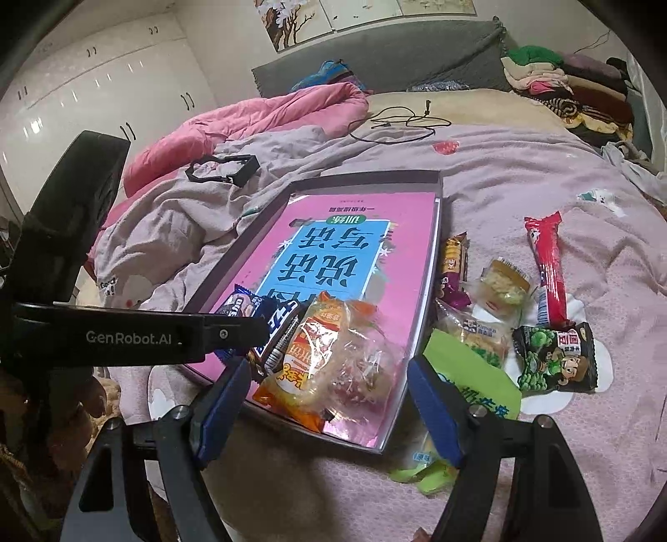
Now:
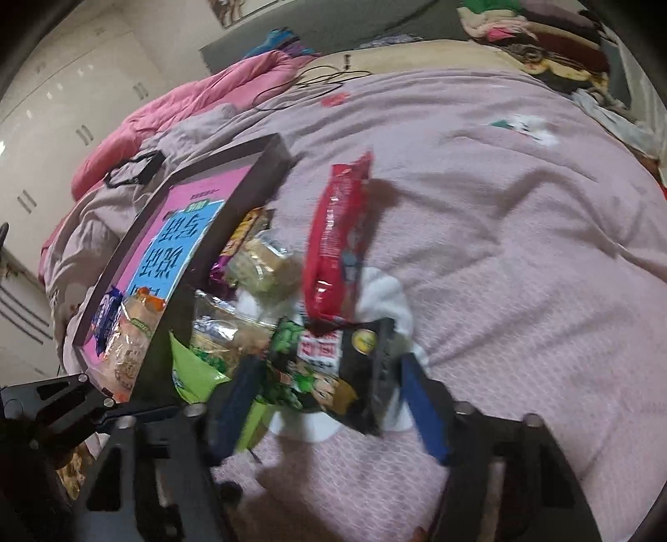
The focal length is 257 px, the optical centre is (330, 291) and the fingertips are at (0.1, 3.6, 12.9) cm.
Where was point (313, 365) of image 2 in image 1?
[566, 350]
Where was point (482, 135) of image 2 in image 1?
[587, 208]
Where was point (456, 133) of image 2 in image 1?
[573, 204]
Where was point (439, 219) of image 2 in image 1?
[588, 266]
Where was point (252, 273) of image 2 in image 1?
[509, 289]
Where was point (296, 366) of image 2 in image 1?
[551, 355]
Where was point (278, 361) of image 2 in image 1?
[541, 353]
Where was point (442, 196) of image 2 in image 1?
[586, 252]
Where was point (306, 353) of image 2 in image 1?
[563, 343]
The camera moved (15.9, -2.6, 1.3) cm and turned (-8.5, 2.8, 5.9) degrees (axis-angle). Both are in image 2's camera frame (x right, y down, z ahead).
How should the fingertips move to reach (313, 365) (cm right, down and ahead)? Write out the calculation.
Same point in image 1: (566, 350)
Lens distortion: too large to triangulate
Depth ≈ 10.8 cm
Right of the camera = (x - centre x) · depth / focal length = (313 - 330) · 10.8 / 257 = -0.7 cm
Down from the camera = (y - centre y) · depth / focal length = (365 - 291) · 10.8 / 257 = 3.1 cm
From the fingertips = (right, down, depth) - fingertips = (-0.7, 3.1, 10.8) - (0.1, 3.6, 12.9) = (-0.8, -0.5, -2.1) cm
If I closed now, would that point be between the fingertips? yes
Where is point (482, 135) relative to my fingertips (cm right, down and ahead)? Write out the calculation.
Same point in image 1: (587, 208)
Lens distortion: too large to triangulate
Depth ≈ 15.9 cm
Right of the camera ≈ 12.9 cm
Down from the camera ≈ -13.3 cm
From the fingertips = (right, down, depth) - fingertips = (12.9, -13.3, 15.9) - (0.1, 3.6, 12.9) = (12.8, -16.9, 3.0) cm
If I closed now, would that point be between the fingertips? no
